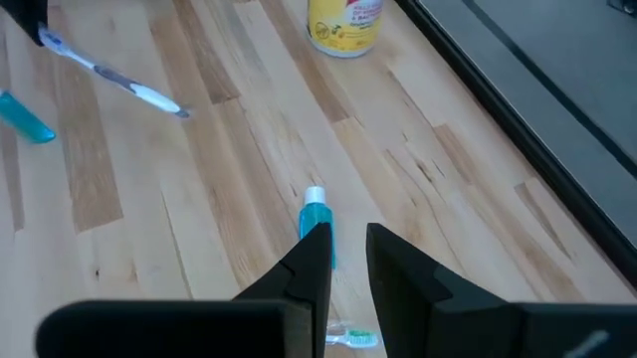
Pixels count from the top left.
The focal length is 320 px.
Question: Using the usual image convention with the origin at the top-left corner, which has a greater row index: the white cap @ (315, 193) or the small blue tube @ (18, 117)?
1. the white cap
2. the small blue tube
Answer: 1. the white cap

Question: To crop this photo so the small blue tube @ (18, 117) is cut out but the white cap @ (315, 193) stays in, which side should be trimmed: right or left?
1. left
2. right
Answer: 1. left

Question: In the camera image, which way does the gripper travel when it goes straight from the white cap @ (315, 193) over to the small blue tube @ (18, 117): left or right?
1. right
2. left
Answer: 2. left

